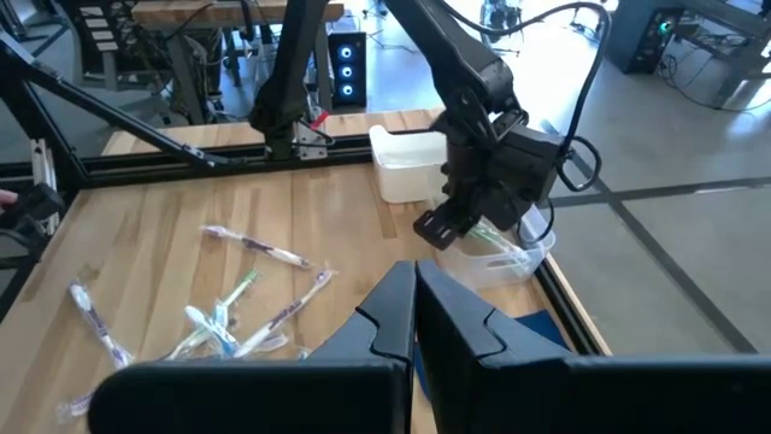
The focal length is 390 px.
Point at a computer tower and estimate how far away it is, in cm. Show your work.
Position in the image: (346, 41)
Edge pixels: (346, 31), (348, 106)
Size in the image = sqrt((348 - 346)**2 + (106 - 31)**2) = 75 px
Actual size ~ 44.7 cm
Depth = focal length * actual size / size in the image = 390 * 44.7 / 75 = 232.4 cm
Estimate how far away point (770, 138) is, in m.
2.394
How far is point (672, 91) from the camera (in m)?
2.848
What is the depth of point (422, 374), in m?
0.465
